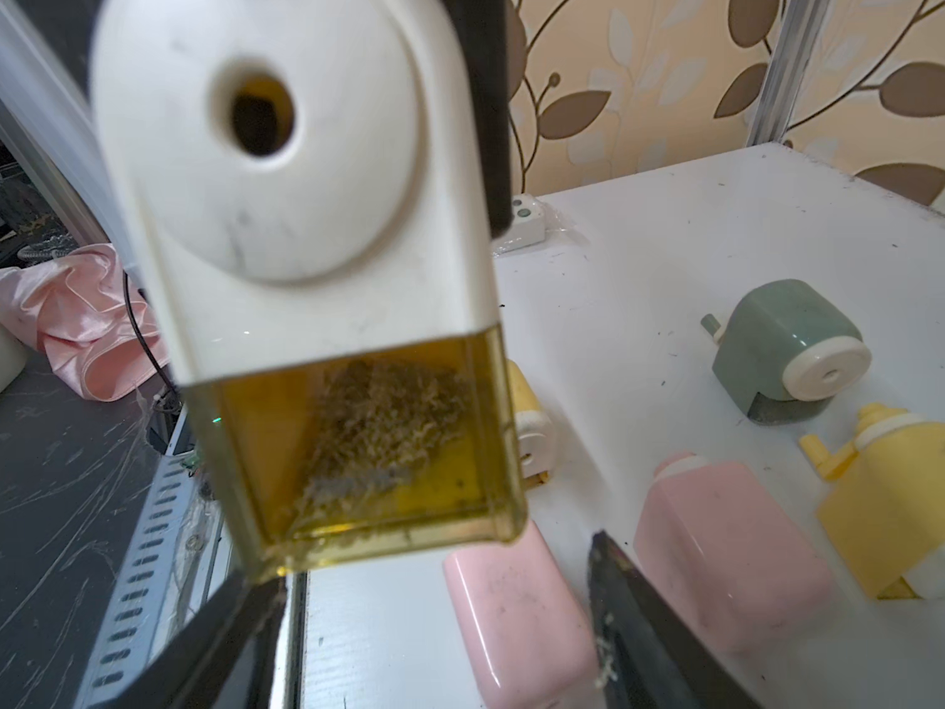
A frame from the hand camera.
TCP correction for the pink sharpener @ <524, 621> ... right by 0.036 meters / down by 0.099 meters
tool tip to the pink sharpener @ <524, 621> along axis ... 0.047 meters
